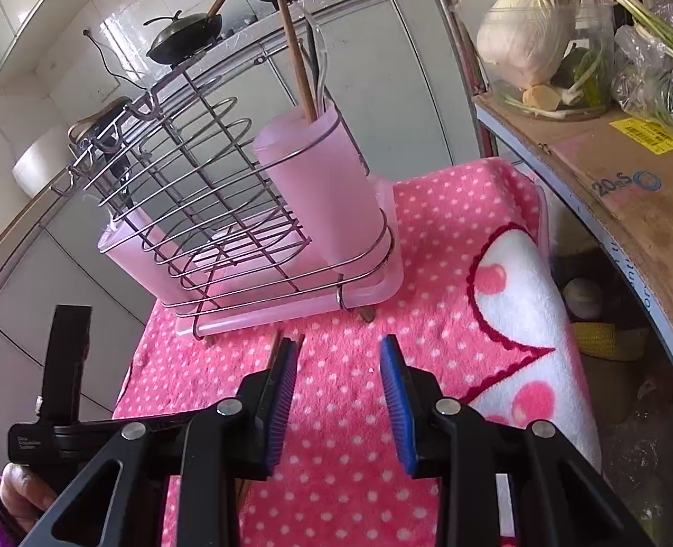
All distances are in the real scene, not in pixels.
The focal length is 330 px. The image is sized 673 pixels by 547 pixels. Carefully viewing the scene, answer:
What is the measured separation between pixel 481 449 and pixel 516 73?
15.90 inches

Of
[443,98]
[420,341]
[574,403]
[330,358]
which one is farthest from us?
[443,98]

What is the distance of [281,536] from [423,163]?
1.086 m

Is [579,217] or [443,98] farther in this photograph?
[443,98]

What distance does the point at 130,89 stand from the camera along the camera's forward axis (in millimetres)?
1218

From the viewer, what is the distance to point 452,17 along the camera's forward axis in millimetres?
354

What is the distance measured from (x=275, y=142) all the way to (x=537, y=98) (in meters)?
0.331

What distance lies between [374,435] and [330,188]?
17.2cm

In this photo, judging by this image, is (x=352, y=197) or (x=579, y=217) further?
(x=579, y=217)

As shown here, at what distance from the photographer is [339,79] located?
0.830 m

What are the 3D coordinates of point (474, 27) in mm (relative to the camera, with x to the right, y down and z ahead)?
(177, -312, 300)

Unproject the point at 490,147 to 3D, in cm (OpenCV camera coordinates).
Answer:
(27.8, -22.4, 50.8)

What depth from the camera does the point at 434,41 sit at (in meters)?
0.736

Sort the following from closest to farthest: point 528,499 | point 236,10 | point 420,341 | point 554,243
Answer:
point 528,499
point 420,341
point 554,243
point 236,10

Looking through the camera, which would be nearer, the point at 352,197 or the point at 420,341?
the point at 352,197

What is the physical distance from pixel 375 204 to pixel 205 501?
0.217 metres

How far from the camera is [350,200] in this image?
8.46 inches

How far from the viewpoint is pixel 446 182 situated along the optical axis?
13.24 inches

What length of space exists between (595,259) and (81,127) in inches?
62.53

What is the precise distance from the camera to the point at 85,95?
118.3cm

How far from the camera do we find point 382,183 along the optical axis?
1.122 feet

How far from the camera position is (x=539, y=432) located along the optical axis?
2.59 inches

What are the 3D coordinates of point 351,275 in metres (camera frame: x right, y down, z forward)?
(0.012, 0.002, 0.264)
